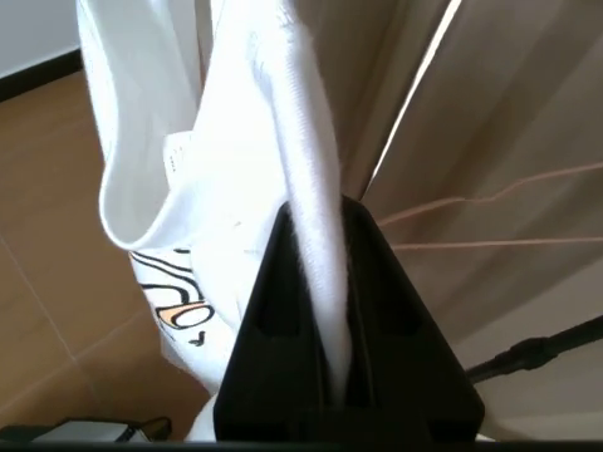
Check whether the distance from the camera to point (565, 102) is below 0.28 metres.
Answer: no
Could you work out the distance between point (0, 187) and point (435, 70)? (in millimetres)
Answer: 1303
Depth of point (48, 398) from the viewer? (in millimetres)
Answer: 993
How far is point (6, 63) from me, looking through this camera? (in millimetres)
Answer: 1291
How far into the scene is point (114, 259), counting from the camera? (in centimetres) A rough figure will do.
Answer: 120
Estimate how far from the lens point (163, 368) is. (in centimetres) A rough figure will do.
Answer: 109
